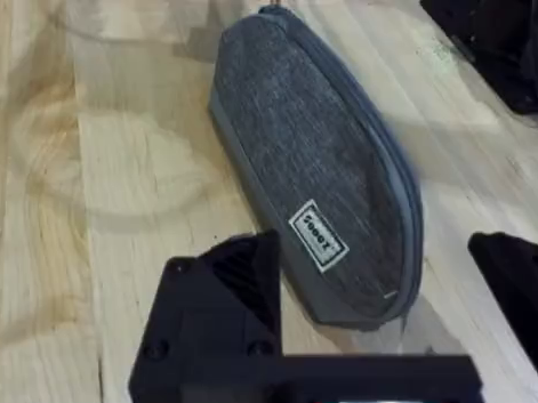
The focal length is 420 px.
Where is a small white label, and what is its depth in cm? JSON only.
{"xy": [318, 238], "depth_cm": 22.7}
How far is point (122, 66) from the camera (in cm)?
34.8
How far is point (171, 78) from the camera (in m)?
0.349
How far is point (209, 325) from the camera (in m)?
0.112
